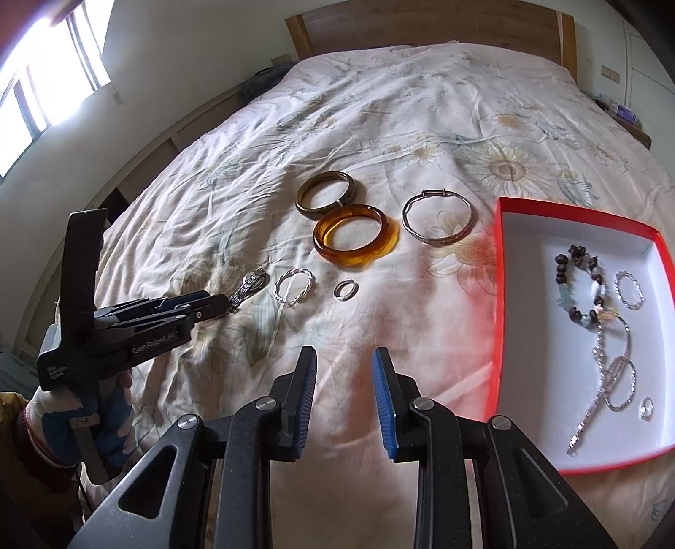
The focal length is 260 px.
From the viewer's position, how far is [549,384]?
0.433 ft

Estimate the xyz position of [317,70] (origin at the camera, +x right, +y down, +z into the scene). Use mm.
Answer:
(-132, -1108, 979)

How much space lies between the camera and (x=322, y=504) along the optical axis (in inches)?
4.98

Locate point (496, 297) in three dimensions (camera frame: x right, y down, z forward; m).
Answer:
(0.120, 0.007, 0.179)

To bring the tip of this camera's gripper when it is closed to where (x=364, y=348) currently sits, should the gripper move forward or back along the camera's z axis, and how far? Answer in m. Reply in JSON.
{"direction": "forward", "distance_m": 0.054}

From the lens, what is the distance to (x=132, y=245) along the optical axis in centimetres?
37.2

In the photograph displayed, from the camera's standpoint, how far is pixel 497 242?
0.608 feet

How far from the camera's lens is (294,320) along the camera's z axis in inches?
8.59

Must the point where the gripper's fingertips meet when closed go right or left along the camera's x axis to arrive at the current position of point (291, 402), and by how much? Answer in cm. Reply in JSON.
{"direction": "left", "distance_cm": 1.9}

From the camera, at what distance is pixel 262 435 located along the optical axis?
0.065 meters

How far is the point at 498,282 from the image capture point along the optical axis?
166 millimetres

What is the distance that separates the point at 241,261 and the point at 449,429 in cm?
25.9

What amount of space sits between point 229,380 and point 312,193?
233mm

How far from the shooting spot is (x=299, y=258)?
257mm

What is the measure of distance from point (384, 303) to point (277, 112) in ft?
2.429

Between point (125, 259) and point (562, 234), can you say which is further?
point (125, 259)

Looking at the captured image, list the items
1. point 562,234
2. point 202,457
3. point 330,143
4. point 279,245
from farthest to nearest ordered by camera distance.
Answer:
point 330,143 > point 279,245 > point 562,234 > point 202,457

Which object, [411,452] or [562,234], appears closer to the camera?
[411,452]

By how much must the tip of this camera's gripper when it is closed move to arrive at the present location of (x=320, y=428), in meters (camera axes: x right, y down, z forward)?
(-0.017, 0.059, 0.028)

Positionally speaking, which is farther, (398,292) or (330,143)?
(330,143)

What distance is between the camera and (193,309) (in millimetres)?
188

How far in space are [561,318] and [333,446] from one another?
195 millimetres

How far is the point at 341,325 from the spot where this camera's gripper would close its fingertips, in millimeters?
72

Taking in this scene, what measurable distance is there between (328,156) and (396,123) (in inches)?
6.42

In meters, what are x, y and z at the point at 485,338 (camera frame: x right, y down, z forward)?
(0.103, 0.037, 0.167)

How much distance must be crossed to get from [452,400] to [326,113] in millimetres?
595

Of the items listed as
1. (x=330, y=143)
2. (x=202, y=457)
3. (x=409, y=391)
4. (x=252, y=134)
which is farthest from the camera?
(x=252, y=134)
